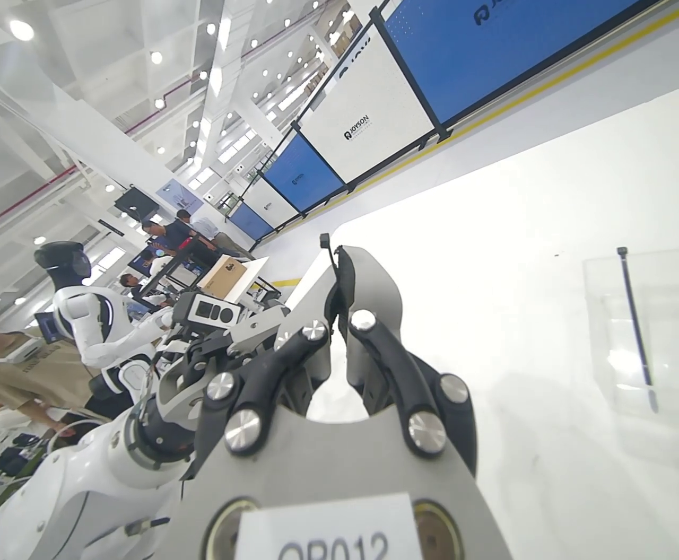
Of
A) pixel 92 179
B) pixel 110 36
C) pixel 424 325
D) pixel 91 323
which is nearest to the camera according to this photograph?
pixel 424 325

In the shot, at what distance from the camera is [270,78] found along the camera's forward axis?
4.722 metres

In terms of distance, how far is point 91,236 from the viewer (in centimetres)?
439.4

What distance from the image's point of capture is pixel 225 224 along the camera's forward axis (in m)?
4.792

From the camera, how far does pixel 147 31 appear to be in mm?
3343

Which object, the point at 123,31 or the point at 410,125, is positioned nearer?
the point at 410,125

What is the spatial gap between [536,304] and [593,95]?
1.767 m

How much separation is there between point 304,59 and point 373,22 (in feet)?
13.184

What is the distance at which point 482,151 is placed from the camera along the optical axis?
1611mm

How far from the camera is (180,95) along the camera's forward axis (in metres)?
4.468

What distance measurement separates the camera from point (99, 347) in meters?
1.127

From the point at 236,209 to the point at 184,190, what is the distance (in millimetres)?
931

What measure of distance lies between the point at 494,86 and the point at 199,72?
523.2 centimetres

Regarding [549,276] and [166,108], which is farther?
[166,108]

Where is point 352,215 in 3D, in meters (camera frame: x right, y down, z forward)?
(0.098, -0.558, 2.533)

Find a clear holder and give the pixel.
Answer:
(610,340)

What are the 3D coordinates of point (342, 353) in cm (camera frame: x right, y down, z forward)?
(-0.1, 12.9, 36.0)

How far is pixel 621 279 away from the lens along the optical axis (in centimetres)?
18.5

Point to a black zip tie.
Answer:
(327,245)
